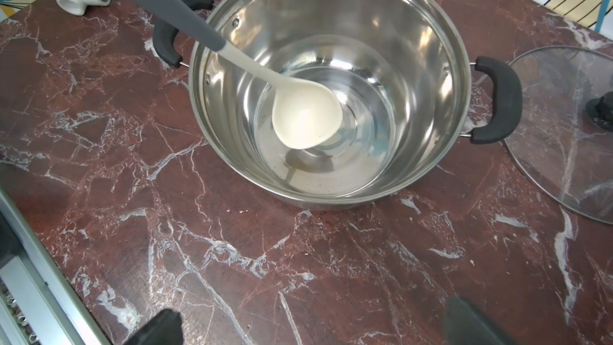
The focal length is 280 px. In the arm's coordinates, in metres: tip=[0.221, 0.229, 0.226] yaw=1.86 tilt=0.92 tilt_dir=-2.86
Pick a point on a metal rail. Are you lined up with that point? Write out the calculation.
Metal rail: pixel (32, 296)
Going straight down, the gripper lands at: (310, 303)
Gap right in the image ≈ -0.295 m
Gap up in the image ≈ 0.003 m
Image right, in the arm's axes = (cos(yaw), sin(yaw)) = (cos(1.86), sin(1.86)) = (-0.285, 0.958)
Image up, in the arm's axes = (-sin(yaw), cos(yaw)) = (-0.958, -0.285)
Move = gap right * image right + gap up * image up = -0.295 * (-0.285, 0.958) + 0.003 * (-0.958, -0.285) = (0.081, -0.283) m
Goal = tip + move = (0.221, 0.229) + (0.081, -0.283) = (0.302, -0.054) m
Distance to move = sqrt(0.081^2 + (-0.283)^2) = 0.294 m
Lined up (within 0.02 m)? 0.294 >= 0.02, so no
